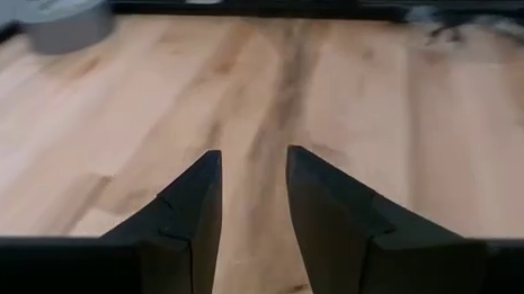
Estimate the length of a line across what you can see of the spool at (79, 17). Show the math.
Actual size ≈ 12.4 cm
Endpoints: (23, 32), (111, 10)
Apparent size = √((111 - 23)² + (32 - 10)²) = 91 px
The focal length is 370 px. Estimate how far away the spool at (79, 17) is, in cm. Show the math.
Depth = focal length · actual size / apparent size = 370 · 12.4 / 91 = 50.4 cm
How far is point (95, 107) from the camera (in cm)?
39.4
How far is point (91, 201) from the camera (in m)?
0.286
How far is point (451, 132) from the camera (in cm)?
29.4
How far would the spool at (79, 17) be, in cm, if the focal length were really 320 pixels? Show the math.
Depth = focal length · actual size / apparent size = 320 · 12.4 / 91 = 43.6 cm
